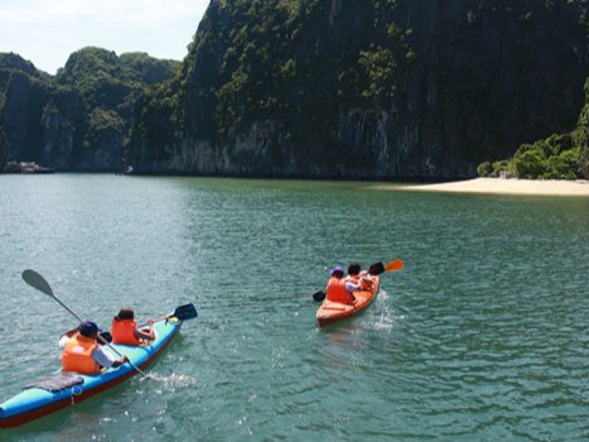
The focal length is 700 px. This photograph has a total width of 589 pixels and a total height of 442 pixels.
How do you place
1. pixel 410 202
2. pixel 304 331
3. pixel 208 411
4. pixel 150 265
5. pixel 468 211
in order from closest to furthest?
pixel 208 411 < pixel 304 331 < pixel 150 265 < pixel 468 211 < pixel 410 202

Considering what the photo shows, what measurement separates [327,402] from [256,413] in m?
1.50

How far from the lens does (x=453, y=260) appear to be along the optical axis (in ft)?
104

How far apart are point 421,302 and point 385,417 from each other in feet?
33.6

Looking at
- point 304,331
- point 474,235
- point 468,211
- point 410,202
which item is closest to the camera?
point 304,331

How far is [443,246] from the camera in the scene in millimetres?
36042

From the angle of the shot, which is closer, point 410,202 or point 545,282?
point 545,282

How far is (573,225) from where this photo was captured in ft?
149

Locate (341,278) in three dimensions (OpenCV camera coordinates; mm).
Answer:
(1467, 1801, 21971)

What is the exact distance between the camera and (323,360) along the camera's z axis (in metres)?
17.1

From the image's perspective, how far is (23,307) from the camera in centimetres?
2307

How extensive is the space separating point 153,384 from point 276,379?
274 centimetres

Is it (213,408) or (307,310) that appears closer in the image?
(213,408)

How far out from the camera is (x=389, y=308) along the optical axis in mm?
22573

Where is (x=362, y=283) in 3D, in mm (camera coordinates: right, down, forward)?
(2235, 2047, 22937)

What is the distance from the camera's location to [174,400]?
576 inches

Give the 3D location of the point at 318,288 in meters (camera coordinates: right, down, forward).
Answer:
(0.89, 2.50, 25.99)

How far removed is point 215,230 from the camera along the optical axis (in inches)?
1786

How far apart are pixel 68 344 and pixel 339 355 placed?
6.46 m

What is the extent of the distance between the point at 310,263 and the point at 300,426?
731 inches

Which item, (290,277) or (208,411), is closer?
(208,411)

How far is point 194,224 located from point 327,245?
15.3 m

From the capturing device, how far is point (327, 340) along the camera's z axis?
19.0 m
